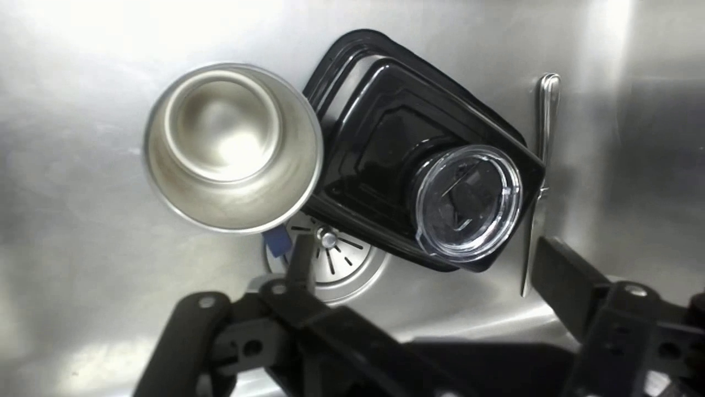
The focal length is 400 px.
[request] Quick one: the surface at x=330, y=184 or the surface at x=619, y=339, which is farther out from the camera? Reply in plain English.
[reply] Comparing how far the surface at x=619, y=339 and the surface at x=330, y=184 are from the camera, the farther is the surface at x=330, y=184.
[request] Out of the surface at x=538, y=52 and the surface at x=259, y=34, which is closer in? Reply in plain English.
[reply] Between the surface at x=259, y=34 and the surface at x=538, y=52, the nearer to the camera turns out to be the surface at x=259, y=34.
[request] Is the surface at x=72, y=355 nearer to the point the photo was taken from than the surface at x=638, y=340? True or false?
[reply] false
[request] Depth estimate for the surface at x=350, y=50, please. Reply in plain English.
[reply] From the lens, the surface at x=350, y=50 is about 0.280 metres away.
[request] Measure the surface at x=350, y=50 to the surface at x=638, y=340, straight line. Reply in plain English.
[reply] The distance of the surface at x=350, y=50 from the surface at x=638, y=340 is about 0.243 metres.
